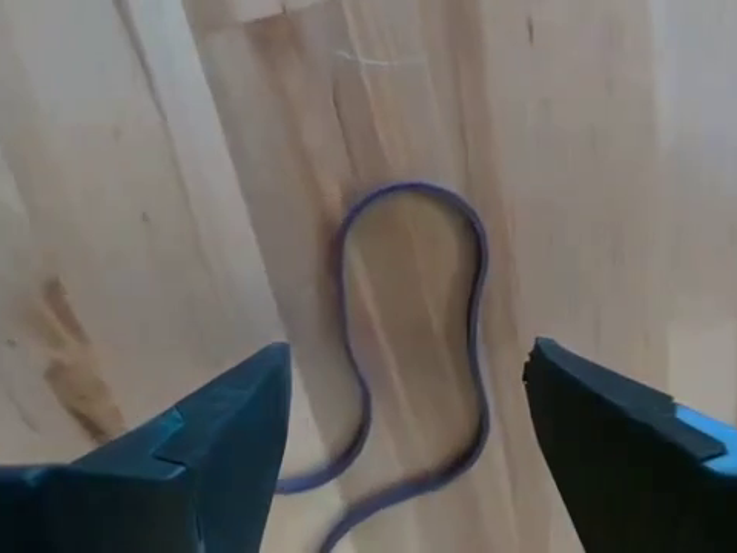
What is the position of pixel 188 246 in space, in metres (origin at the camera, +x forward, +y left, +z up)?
(0.107, 0.039, 0.006)

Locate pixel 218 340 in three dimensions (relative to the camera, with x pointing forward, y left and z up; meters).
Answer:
(0.114, 0.034, -0.015)

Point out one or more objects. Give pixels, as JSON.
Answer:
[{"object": "dark rubber band", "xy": [475, 334]}]

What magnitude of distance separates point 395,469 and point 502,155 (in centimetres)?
8.1

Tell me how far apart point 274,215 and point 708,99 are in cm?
9.4

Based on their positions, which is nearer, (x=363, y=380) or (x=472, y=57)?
(x=472, y=57)

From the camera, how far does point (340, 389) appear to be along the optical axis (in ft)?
0.392

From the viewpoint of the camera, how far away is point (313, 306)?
0.113 meters

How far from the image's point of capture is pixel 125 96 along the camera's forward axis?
9.8cm

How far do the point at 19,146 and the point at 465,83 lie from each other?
0.091 metres

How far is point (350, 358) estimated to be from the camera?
117mm

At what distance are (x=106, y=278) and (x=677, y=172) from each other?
12.7 centimetres

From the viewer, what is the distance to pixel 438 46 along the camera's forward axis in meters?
0.098

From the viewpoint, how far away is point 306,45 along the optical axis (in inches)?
3.81

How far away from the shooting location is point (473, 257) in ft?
0.365

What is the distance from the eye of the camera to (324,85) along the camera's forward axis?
0.325 feet

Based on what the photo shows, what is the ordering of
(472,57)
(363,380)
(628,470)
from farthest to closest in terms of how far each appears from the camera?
(363,380) → (472,57) → (628,470)

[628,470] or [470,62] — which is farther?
[470,62]
